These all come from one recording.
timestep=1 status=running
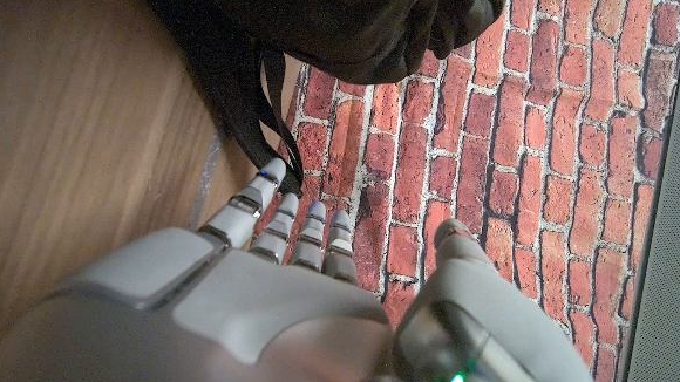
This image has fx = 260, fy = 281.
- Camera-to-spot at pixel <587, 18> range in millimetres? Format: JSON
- {"estimate_mm": 607}
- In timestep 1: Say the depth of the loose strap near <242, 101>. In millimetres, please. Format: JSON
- {"estimate_mm": 218}
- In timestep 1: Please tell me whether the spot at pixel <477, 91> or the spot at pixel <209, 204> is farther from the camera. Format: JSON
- {"estimate": "spot at pixel <477, 91>"}
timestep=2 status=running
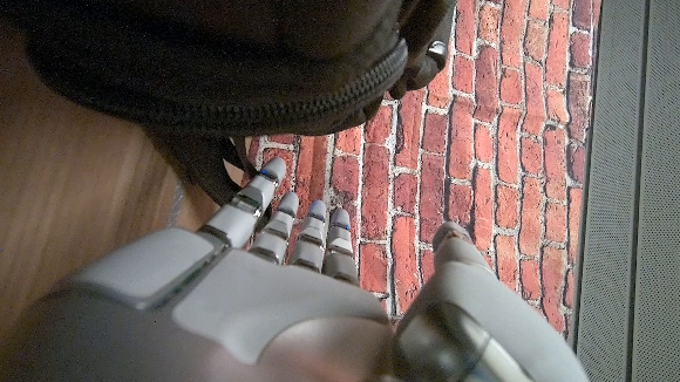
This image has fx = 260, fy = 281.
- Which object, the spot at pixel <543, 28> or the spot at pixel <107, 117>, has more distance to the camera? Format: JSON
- {"estimate": "spot at pixel <543, 28>"}
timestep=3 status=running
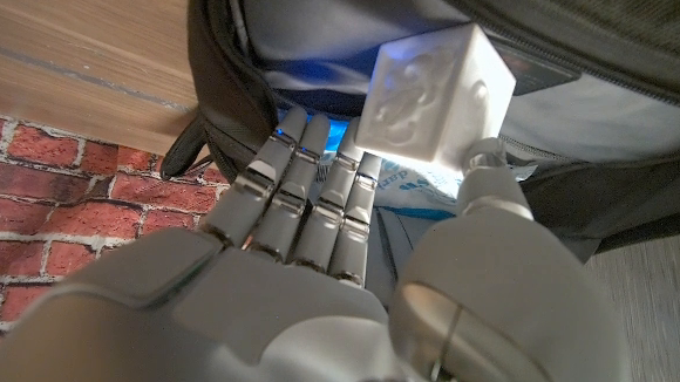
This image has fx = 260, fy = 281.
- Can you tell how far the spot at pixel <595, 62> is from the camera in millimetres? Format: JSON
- {"estimate_mm": 90}
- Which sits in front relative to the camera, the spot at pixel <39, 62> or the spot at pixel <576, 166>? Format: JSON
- {"estimate": "spot at pixel <576, 166>"}
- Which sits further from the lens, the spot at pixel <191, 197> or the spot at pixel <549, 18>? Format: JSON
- {"estimate": "spot at pixel <191, 197>"}
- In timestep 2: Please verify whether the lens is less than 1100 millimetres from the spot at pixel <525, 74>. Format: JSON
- {"estimate": true}
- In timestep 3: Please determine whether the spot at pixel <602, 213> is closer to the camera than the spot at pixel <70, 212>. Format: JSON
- {"estimate": true}
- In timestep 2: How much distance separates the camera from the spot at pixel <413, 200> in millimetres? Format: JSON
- {"estimate_mm": 563}
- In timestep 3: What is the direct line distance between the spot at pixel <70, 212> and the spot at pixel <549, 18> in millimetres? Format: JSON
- {"estimate_mm": 705}
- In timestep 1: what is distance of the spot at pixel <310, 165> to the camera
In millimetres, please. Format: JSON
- {"estimate_mm": 499}
